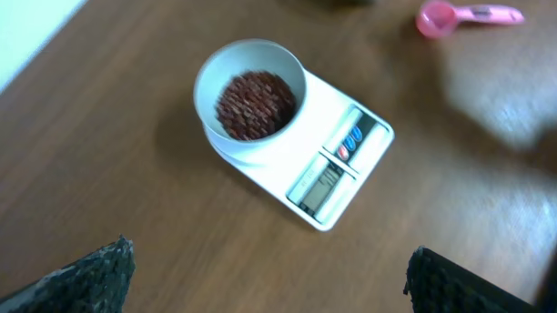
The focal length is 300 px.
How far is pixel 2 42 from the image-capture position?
1.359 ft

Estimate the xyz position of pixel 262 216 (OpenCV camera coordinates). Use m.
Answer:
(-0.020, 0.072, 0.360)

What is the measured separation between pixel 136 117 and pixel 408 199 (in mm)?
373

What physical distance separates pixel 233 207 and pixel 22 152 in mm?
320

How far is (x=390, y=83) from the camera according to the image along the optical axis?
1.291 ft

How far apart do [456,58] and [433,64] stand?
3.1cm

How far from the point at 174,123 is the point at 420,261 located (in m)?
0.37

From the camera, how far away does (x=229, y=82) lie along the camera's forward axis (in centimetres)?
35.6

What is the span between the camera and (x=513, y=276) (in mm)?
321

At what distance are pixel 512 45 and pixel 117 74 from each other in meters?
0.55

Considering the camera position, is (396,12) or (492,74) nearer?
(492,74)

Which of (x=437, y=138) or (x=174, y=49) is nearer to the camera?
(x=437, y=138)

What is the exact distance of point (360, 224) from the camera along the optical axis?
1.141 feet

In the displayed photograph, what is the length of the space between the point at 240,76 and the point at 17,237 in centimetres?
35.8

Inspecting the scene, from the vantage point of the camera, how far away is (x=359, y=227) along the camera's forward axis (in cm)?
34.7

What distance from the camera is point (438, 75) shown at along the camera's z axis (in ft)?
1.28

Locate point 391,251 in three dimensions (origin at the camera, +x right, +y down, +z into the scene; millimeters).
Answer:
(129, 108, 337)

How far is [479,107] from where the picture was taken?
37.5cm

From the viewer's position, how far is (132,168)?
1.283ft

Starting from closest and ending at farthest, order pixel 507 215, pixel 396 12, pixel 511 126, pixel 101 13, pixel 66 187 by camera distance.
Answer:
pixel 507 215 < pixel 511 126 < pixel 66 187 < pixel 396 12 < pixel 101 13

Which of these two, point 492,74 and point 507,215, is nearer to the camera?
point 507,215

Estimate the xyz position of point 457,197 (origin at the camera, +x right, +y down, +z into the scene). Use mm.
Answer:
(210, 49, 347)

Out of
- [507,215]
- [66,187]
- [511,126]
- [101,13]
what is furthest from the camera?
[101,13]
